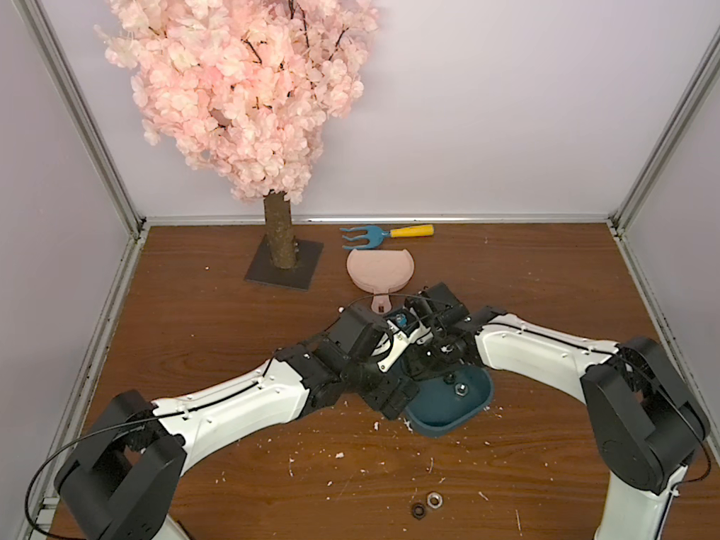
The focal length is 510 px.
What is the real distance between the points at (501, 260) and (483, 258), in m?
0.040
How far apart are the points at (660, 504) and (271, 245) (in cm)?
79.6
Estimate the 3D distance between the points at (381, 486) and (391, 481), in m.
0.017
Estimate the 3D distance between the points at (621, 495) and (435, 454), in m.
0.357
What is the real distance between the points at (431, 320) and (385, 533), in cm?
34.7
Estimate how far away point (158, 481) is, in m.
0.435
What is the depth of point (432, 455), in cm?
87.8
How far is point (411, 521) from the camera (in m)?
0.814
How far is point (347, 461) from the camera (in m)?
0.875
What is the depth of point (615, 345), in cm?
54.4
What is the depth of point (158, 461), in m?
0.438
